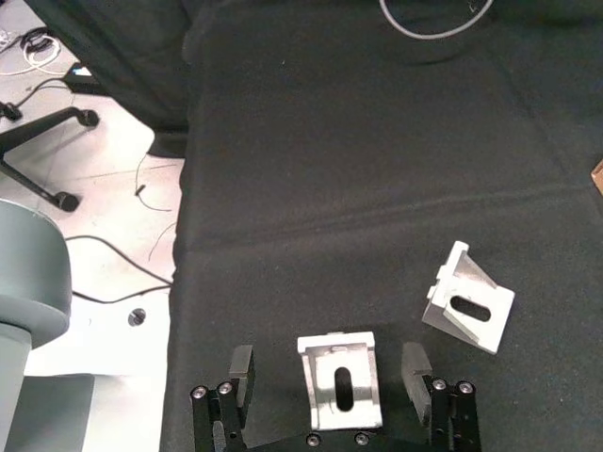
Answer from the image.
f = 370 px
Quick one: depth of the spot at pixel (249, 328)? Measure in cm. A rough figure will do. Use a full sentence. The estimated depth of the spot at pixel (249, 328) from the camera is 22 cm.
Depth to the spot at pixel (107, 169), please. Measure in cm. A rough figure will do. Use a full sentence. In camera coordinates, the spot at pixel (107, 169) has a depth of 126 cm.
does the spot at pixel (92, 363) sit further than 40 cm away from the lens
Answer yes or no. yes
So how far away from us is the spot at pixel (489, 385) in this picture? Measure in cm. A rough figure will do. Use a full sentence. The spot at pixel (489, 385) is at a depth of 19 cm.
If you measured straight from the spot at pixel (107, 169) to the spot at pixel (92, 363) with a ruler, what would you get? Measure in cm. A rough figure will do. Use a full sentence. The segment joining the spot at pixel (107, 169) and the spot at pixel (92, 363) has a length of 77 cm.
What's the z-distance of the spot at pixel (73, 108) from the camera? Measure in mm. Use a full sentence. The z-distance from the camera to the spot at pixel (73, 108) is 1333 mm.
